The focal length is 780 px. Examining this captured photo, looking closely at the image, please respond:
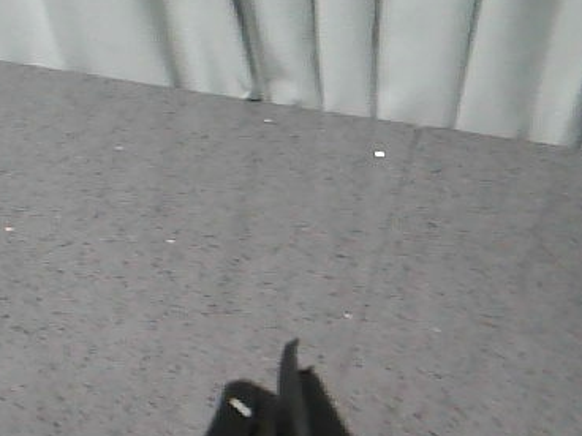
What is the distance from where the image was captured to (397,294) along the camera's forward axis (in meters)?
0.546

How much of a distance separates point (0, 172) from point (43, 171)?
0.035m

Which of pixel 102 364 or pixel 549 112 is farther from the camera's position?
pixel 549 112

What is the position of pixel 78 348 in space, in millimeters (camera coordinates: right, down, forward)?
(-140, 86, 506)

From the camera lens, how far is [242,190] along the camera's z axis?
0.629 m

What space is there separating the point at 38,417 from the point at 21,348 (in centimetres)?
5.8

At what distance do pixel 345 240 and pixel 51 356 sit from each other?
22.6 cm

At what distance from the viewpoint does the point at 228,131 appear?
68.8 centimetres

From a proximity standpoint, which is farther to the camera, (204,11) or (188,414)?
(204,11)

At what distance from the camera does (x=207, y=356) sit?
0.504 meters

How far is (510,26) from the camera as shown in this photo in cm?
61.7

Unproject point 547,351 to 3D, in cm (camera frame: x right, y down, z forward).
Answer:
(16.5, 8.6, 51.0)

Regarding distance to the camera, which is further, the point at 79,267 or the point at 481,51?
the point at 481,51

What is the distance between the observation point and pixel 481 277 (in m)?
0.560

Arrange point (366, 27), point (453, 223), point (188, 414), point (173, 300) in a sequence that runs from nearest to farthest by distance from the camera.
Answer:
point (188, 414) < point (173, 300) < point (453, 223) < point (366, 27)

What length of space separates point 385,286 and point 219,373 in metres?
0.136

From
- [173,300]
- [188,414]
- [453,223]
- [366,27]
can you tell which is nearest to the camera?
[188,414]

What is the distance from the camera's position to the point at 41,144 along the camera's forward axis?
673mm

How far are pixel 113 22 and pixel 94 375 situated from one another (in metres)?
0.358

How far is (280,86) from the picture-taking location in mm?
708

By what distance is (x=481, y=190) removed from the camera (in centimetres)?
63.1

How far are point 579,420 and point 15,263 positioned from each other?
15.56 inches

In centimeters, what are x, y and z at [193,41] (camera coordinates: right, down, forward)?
(-8.9, -16.1, 71.0)
